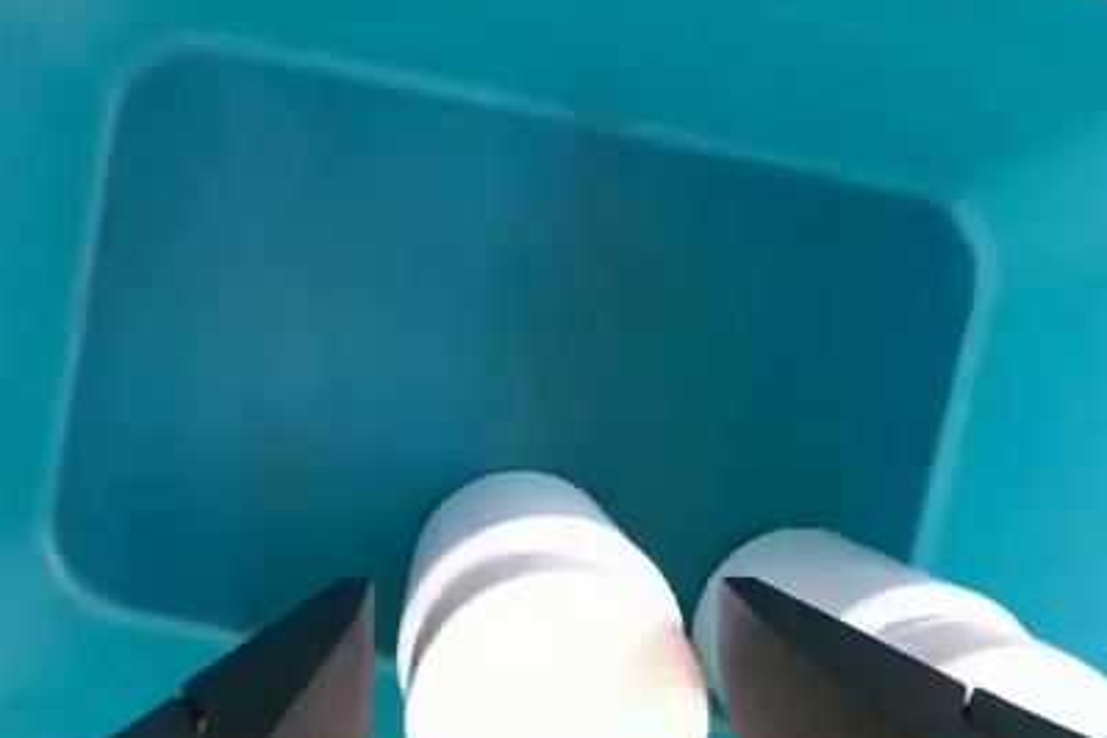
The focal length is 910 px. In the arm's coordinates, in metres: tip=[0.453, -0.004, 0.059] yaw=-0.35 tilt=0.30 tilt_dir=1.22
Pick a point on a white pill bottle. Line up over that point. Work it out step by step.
White pill bottle: pixel (542, 672)
Where the gripper would land: (565, 628)
Gap right in the image ≈ -0.003 m
Gap up in the image ≈ -0.003 m
Image right, in the arm's axes = (cos(yaw), sin(yaw)) = (cos(-0.35), sin(-0.35)) = (0.939, -0.343)
Image up, in the arm's axes = (-sin(yaw), cos(yaw)) = (0.343, 0.939)
Move = gap right * image right + gap up * image up = -0.003 * (0.939, -0.343) + (-0.003) * (0.343, 0.939) = (-0.004, -0.002) m
New position = tip + move = (0.453, -0.004) + (-0.004, -0.002) = (0.449, -0.006) m
Length of the move = sqrt((-0.004)^2 + (-0.002)^2) = 0.004 m
Lined up before moving (within 0.02 m)? 0.004 < 0.02, so yes
